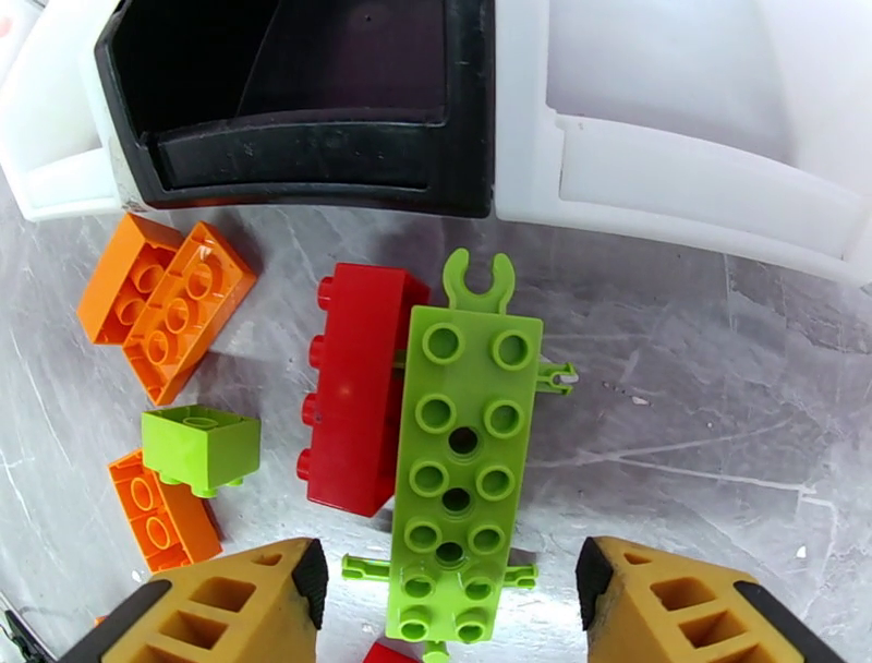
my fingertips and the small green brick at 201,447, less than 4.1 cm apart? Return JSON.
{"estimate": false}
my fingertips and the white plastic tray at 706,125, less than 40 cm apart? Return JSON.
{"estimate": true}
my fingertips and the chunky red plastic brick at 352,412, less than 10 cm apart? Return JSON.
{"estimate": true}
